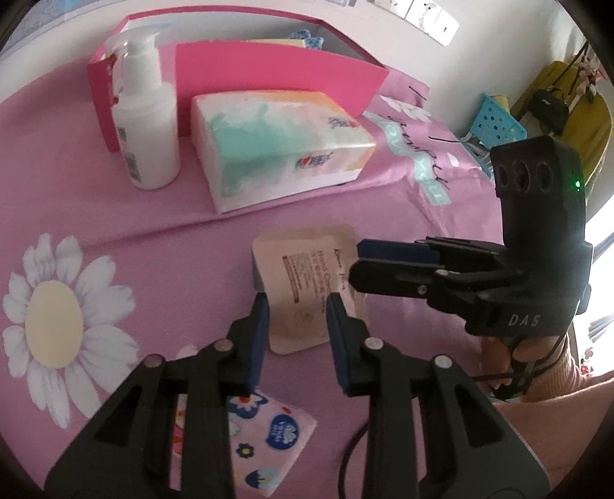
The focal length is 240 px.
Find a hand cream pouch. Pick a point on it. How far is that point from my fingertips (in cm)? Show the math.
Where the fingertips would meet: pixel (297, 303), depth ≈ 13.1 cm
Hand cream pouch: pixel (303, 269), depth ≈ 13.3 cm
Forward = object depth − fingertip depth = 13.3 − 13.1 = 0.2 cm
Right of the fingertips ≈ 0.4 cm
Down from the fingertips ≈ -1.9 cm
Straight-line distance = √(forward² + right² + down²) = √(0.2² + 0.4² + (-1.9)²) = 2.0 cm
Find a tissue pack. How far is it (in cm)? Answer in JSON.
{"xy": [276, 154], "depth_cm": 13.0}
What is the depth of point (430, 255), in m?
0.14
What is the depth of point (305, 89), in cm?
19.0
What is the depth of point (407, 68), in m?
0.39
